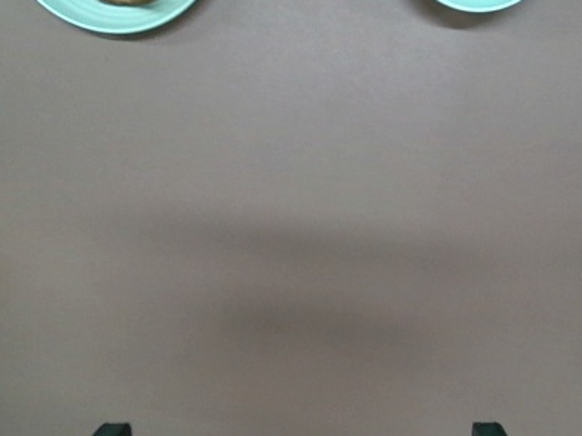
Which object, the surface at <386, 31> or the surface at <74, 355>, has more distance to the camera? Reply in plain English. The surface at <74, 355> is more distant.
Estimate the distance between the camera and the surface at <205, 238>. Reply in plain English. It's roughly 57.9 cm from the lens.
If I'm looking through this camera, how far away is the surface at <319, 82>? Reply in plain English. Somewhere near 54.2 cm.
